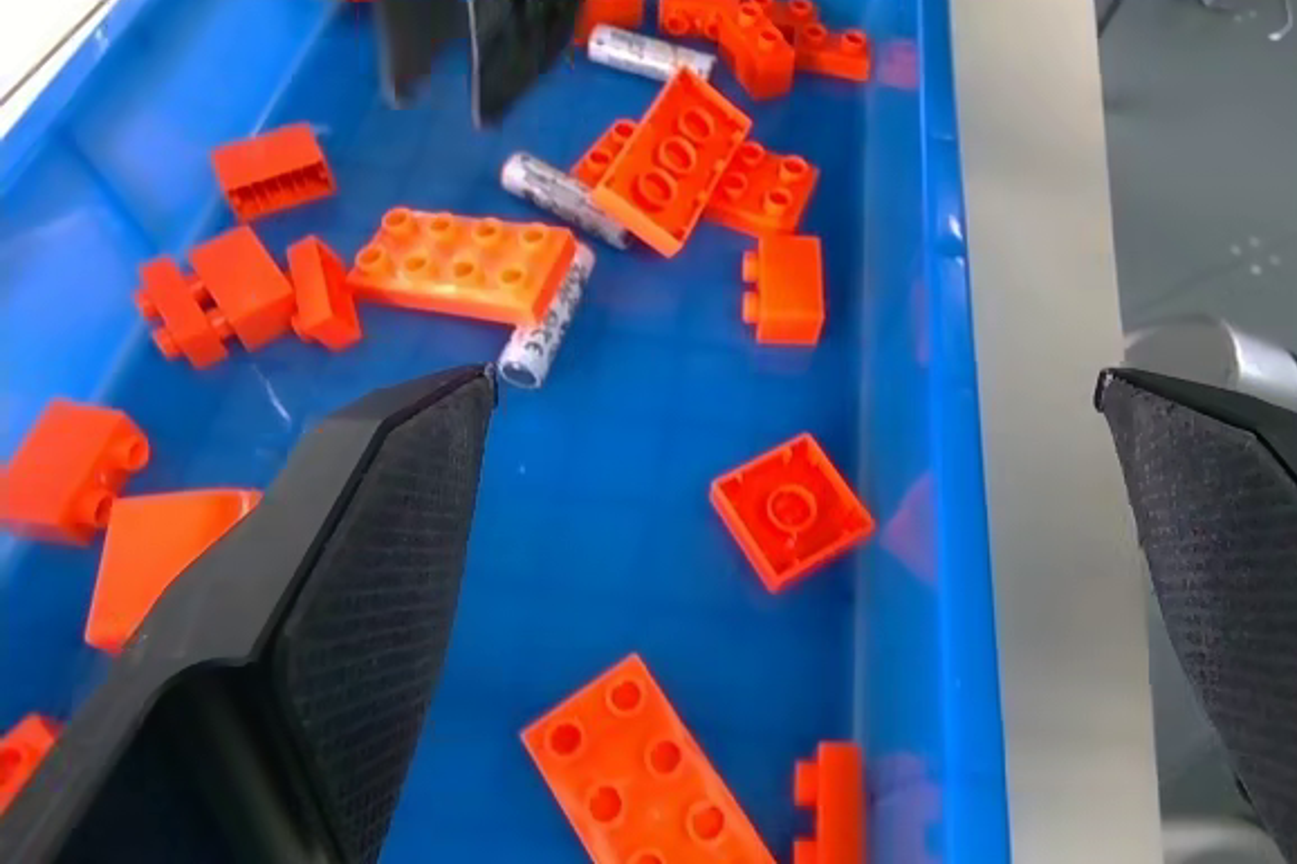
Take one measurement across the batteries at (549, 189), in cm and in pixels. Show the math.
Actual span ≈ 4.5 cm
Endpoints: (503, 164), (627, 232)
Apparent span = √((627 − 503)² + (232 − 164)²) = 141 px
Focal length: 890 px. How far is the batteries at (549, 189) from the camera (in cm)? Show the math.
Depth = focal length × actual span / apparent span = 890 × 4.5 / 141 = 28.4 cm
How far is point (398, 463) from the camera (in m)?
0.07
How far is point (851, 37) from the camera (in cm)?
32.6
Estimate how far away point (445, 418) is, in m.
0.09
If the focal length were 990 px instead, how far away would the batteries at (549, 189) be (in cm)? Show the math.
Depth = focal length × actual span / apparent span = 990 × 4.5 / 141 = 31.6 cm
